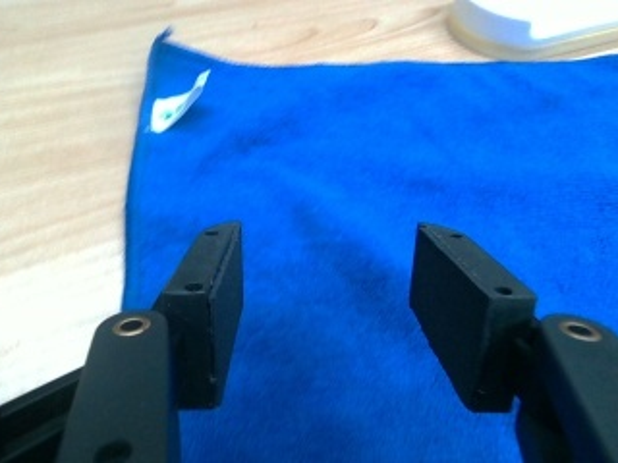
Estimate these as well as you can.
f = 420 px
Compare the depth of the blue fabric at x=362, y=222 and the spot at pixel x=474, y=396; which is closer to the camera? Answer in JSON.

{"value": "spot at pixel x=474, y=396"}

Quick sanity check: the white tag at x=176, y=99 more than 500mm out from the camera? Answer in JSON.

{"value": false}

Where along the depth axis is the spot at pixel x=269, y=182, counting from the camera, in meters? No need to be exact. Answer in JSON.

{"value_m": 0.18}

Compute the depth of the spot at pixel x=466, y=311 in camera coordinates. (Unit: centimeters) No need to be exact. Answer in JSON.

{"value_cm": 8}

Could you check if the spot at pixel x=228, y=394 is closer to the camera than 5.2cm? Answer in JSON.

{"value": false}

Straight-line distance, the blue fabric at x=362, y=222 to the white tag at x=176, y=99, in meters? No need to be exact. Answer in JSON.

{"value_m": 0.11}

